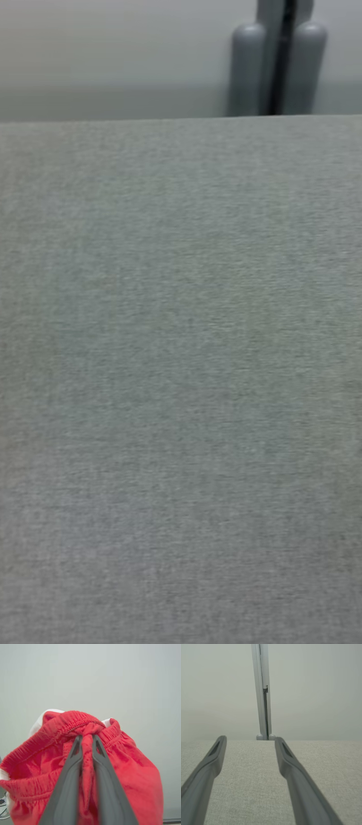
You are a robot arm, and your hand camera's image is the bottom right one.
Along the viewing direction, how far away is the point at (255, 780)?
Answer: About 9.4 in
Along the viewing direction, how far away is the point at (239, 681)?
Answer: About 22.3 in
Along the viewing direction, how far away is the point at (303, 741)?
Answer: About 15.9 in
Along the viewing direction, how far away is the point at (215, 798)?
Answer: About 7.9 in
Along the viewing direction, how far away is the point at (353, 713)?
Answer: About 23.8 in
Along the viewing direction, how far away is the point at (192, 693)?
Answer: About 23.7 in
